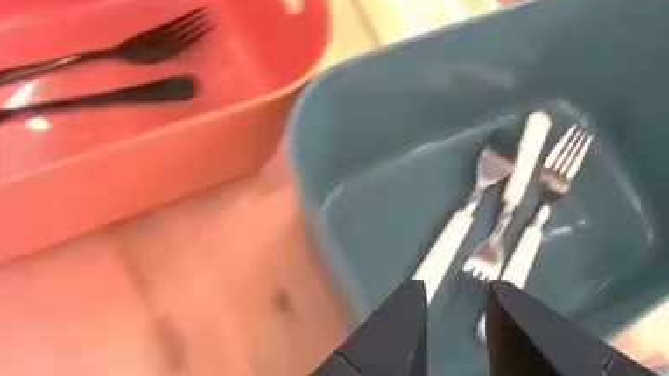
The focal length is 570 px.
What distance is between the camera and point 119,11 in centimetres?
40.3

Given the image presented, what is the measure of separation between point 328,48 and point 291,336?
167 millimetres

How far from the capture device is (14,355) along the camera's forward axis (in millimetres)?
321

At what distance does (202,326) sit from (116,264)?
61mm

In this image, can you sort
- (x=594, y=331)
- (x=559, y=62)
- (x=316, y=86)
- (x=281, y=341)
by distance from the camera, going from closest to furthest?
(x=316, y=86) → (x=594, y=331) → (x=281, y=341) → (x=559, y=62)

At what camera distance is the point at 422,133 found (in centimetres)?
38.3

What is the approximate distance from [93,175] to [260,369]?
0.14m

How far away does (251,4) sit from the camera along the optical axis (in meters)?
0.38

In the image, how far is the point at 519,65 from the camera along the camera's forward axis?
364 mm

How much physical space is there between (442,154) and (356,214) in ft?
0.25

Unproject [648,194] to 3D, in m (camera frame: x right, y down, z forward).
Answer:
(0.231, 0.005, 0.393)

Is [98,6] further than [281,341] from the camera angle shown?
Yes

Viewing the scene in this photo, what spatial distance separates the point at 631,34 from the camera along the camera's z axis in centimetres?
35.6

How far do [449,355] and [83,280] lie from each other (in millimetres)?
216

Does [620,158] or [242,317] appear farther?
[620,158]

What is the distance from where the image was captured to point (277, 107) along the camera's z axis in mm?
277

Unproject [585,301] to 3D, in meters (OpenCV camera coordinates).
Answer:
(0.170, 0.077, 0.365)

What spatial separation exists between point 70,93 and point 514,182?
29.1 cm

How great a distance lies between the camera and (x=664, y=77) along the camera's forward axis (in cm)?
35.7

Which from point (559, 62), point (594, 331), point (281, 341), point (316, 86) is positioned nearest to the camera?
point (316, 86)

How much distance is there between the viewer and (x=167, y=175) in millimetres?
302

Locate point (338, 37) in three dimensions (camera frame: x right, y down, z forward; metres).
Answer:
(0.005, -0.111, 0.429)

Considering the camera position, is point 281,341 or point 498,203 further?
point 498,203
